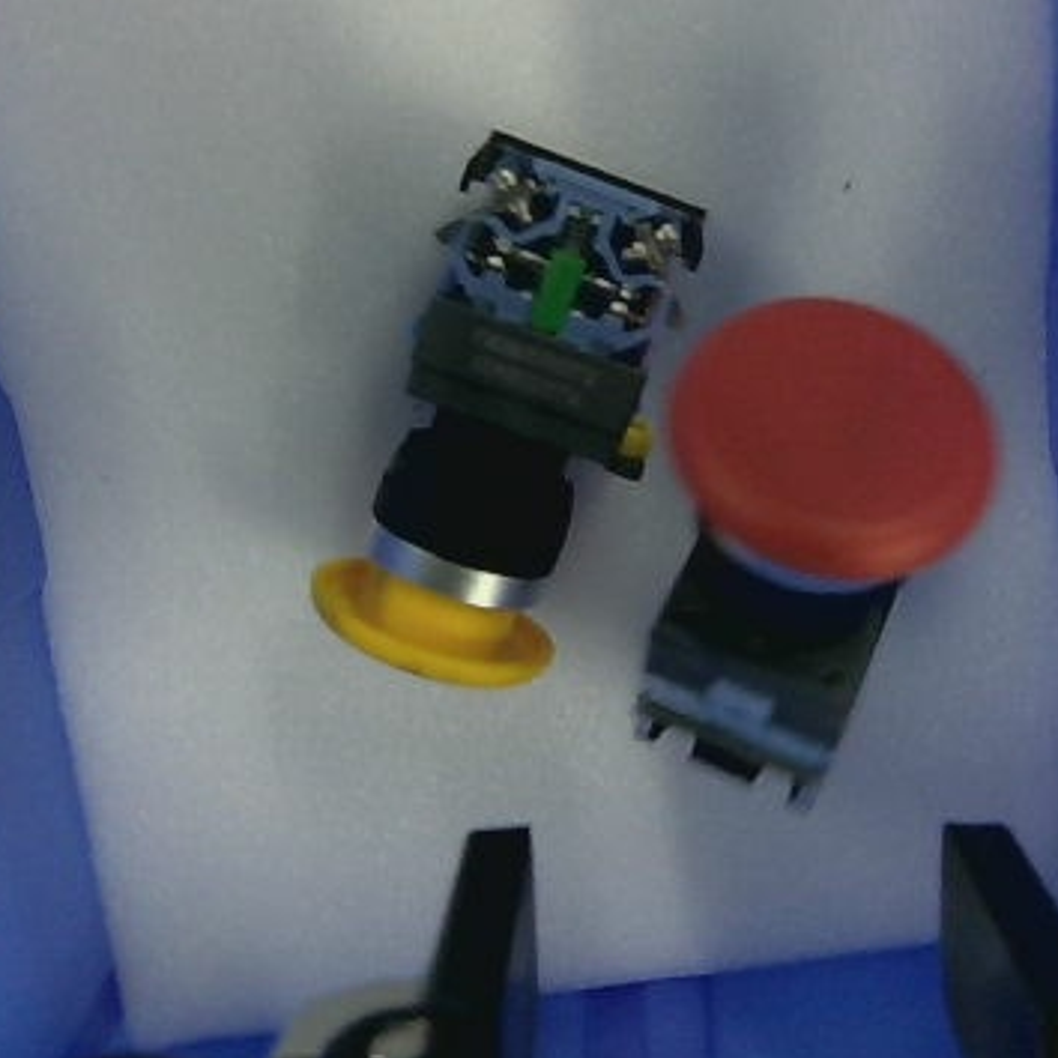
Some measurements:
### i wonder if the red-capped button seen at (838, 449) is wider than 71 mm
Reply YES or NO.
NO

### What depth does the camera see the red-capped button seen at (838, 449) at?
~18.7 cm

